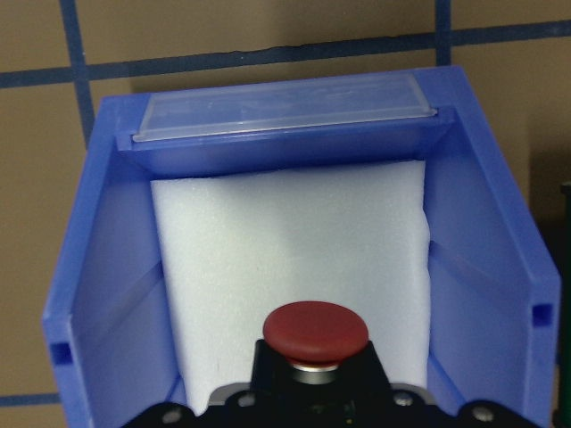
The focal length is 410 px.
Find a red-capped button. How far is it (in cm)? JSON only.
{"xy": [314, 333], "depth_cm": 14.2}
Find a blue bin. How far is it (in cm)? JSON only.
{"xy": [494, 278], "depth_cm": 18.3}
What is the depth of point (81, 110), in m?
0.276
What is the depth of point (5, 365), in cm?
31.2
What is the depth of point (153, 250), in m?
0.252
